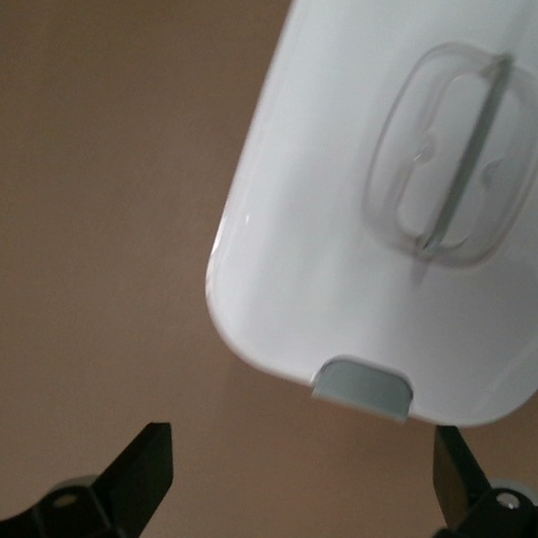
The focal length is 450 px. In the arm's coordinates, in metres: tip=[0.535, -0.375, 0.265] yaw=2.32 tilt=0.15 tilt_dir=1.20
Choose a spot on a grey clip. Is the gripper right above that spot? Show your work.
Grey clip: pixel (357, 387)
Spot straight below the gripper: (304, 325)
Gap right in the picture ≈ 0.033 m
Gap up in the picture ≈ -0.043 m
Picture right, in the arm's axes = (cos(yaw), sin(yaw)) = (cos(2.32), sin(2.32)) = (-0.681, 0.732)
Picture up, in the arm's axes = (-sin(yaw), cos(yaw)) = (-0.732, -0.681)
Move = gap right * picture right + gap up * picture up = 0.033 * (-0.681, 0.732) + (-0.043) * (-0.732, -0.681) = (0.009, 0.053) m
Goal = tip + move = (0.535, -0.375) + (0.009, 0.053) = (0.544, -0.322) m
Distance to move = sqrt(0.009^2 + 0.053^2) = 0.054 m
Lined up (within 0.02 m)? 0.054 >= 0.02, so no
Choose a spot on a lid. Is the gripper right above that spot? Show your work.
Lid: pixel (341, 285)
Spot straight below the gripper: (304, 325)
Gap right in the picture ≈ 0.024 m
Gap up in the picture ≈ 0.026 m
Picture right, in the arm's axes = (cos(yaw), sin(yaw)) = (cos(2.32), sin(2.32)) = (-0.681, 0.732)
Picture up, in the arm's axes = (-sin(yaw), cos(yaw)) = (-0.732, -0.681)
Move = gap right * picture right + gap up * picture up = 0.024 * (-0.681, 0.732) + 0.026 * (-0.732, -0.681) = (-0.035, 0.000) m
Goal = tip + move = (0.535, -0.375) + (-0.035, 0.000) = (0.500, -0.375) m
Distance to move = sqrt((-0.035)^2 + 0.000^2) = 0.035 m
Lined up (within 0.02 m)? 0.035 >= 0.02, so no
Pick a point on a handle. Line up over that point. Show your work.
Handle: pixel (460, 177)
Spot straight below the gripper: (304, 325)
Gap right in the picture ≈ 0.097 m
Gap up in the picture ≈ 0.090 m
Picture right, in the arm's axes = (cos(yaw), sin(yaw)) = (cos(2.32), sin(2.32)) = (-0.681, 0.732)
Picture up, in the arm's axes = (-sin(yaw), cos(yaw)) = (-0.732, -0.681)
Move = gap right * picture right + gap up * picture up = 0.097 * (-0.681, 0.732) + 0.090 * (-0.732, -0.681) = (-0.132, 0.010) m
Goal = tip + move = (0.535, -0.375) + (-0.132, 0.010) = (0.403, -0.365) m
Distance to move = sqrt((-0.132)^2 + 0.010^2) = 0.132 m
Lined up to begin with (within 0.02 m)? 0.132 >= 0.02, so no
